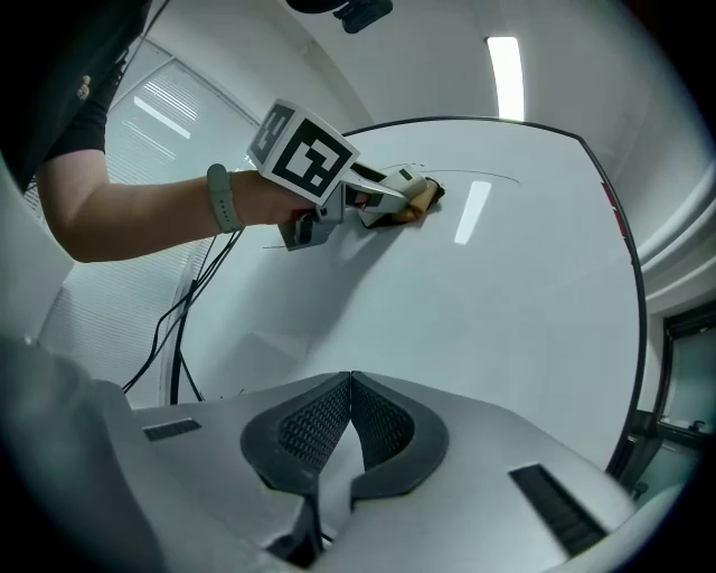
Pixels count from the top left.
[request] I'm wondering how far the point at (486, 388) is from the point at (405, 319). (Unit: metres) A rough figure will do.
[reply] 0.13 metres.
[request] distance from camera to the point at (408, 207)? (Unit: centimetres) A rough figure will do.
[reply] 23 centimetres.
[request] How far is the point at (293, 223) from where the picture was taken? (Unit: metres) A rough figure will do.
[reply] 0.21 metres.
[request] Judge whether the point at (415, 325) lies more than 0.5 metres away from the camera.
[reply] No.
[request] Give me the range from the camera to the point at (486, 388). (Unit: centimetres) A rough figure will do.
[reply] 14 centimetres.
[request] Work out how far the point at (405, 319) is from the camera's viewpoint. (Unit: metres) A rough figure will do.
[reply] 0.21 metres.
